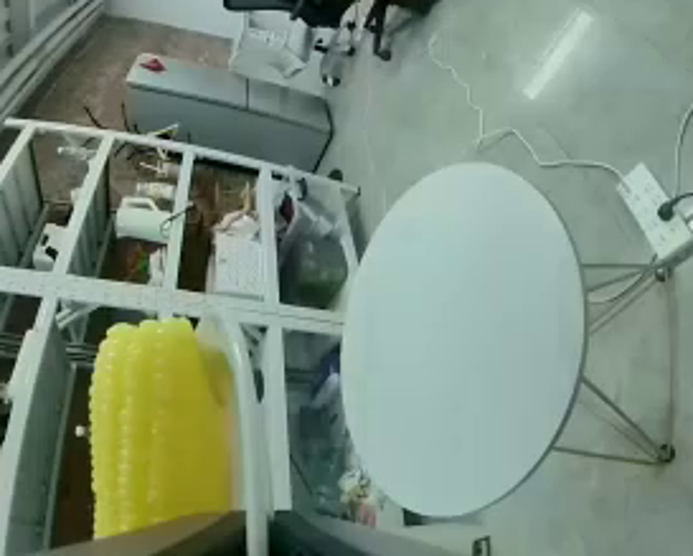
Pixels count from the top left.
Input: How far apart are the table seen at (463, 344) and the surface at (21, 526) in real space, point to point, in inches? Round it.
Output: 57 in
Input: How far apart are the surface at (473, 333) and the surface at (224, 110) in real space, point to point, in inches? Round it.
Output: 100 in
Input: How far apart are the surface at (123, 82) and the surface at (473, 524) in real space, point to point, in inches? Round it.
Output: 165 in
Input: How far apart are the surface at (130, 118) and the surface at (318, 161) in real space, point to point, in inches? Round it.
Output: 55 in
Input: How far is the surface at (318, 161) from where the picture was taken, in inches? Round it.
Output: 116 in
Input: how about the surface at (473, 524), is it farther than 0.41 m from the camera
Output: yes
